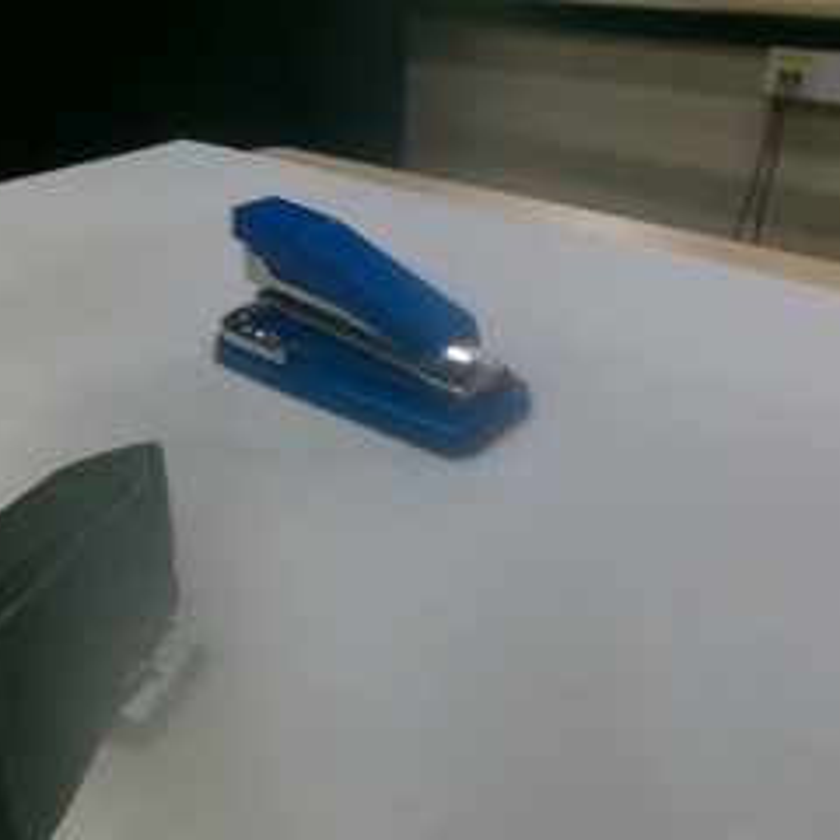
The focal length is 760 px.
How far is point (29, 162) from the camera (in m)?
0.858
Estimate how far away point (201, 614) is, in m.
0.202
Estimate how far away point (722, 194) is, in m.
1.441
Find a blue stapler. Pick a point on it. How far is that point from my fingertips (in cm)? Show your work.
Where the fingertips would meet: pixel (521, 463), depth ≈ 11.2 cm
Blue stapler: pixel (351, 337), depth ≈ 28.8 cm
Ahead = object depth − fingertip depth = 28.8 − 11.2 = 17.6 cm
Right of the fingertips ≈ -5.0 cm
Down from the fingertips ≈ -3.7 cm
Straight-line distance = √(ahead² + right² + down²) = √(17.6² + (-5.0)² + (-3.7)²) = 18.7 cm
